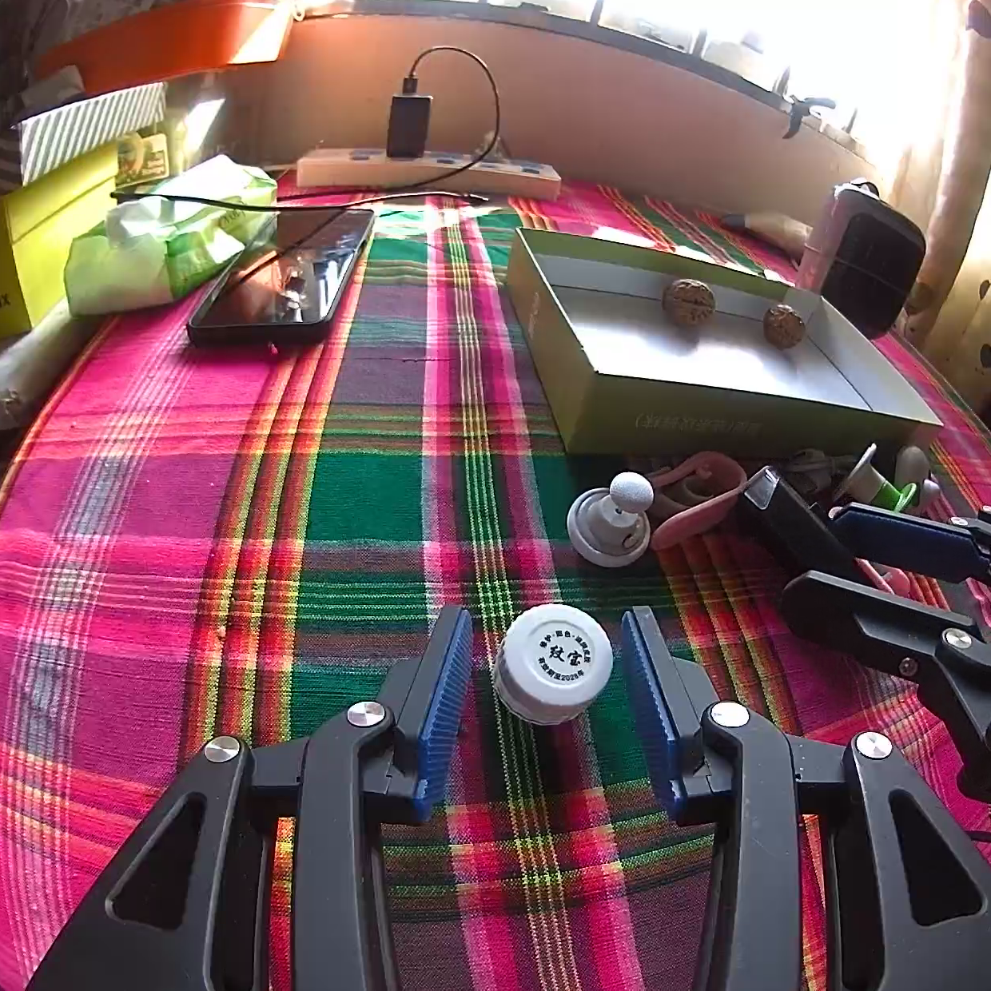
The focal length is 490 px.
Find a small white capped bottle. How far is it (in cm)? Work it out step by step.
Pixel: (555, 662)
Edge pixels: (501, 645), (605, 686)
Apparent span = √((605 − 501)² + (686 − 645)²) = 112 px
Actual span ≈ 2.6 cm
Depth = focal length × actual span ÷ apparent span = 490 × 2.6 ÷ 112 = 11.4 cm
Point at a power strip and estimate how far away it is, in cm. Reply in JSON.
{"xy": [427, 169], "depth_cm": 37.2}
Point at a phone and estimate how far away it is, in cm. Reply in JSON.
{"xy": [283, 280], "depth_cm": 21.1}
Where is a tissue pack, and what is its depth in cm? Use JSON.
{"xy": [163, 240], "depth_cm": 16.7}
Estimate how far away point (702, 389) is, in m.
0.164
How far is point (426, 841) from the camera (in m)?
0.089
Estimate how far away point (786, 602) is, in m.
0.116
